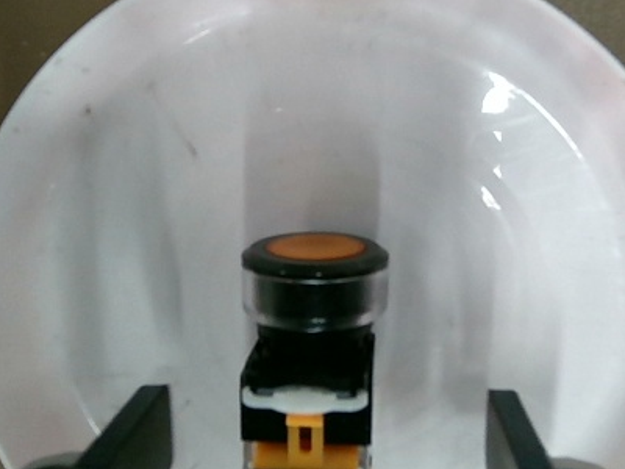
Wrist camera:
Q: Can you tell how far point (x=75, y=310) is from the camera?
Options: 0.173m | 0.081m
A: 0.173m
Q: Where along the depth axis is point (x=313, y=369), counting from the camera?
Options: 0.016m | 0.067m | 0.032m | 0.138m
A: 0.138m
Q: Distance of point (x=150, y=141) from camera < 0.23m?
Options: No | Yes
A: Yes
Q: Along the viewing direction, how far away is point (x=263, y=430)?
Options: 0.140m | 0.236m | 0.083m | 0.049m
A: 0.140m
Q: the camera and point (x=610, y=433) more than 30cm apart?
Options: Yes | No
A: No
